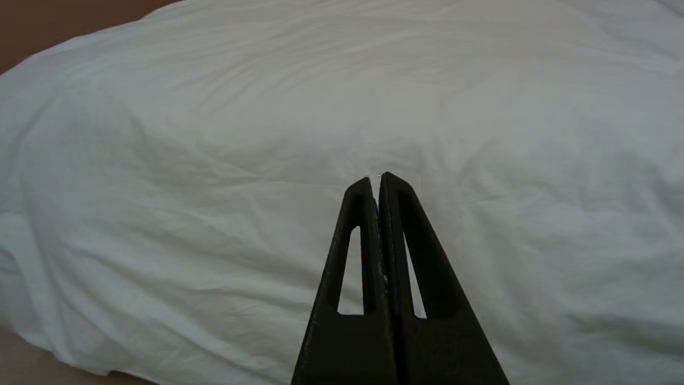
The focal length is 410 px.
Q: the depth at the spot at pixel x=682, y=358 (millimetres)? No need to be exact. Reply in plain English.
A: The spot at pixel x=682, y=358 is at a depth of 444 millimetres.
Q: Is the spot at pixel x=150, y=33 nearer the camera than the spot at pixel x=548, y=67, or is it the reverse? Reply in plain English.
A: Checking the spot at pixel x=150, y=33 against the spot at pixel x=548, y=67, the one with less depth is the spot at pixel x=548, y=67.
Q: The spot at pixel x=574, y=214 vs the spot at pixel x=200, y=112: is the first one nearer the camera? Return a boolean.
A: true
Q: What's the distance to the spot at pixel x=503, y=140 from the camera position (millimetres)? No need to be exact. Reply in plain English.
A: The distance from the camera to the spot at pixel x=503, y=140 comes out to 468 millimetres.
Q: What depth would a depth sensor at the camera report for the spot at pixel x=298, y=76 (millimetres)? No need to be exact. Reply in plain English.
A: Along the camera's viewing axis, the spot at pixel x=298, y=76 is 576 millimetres out.
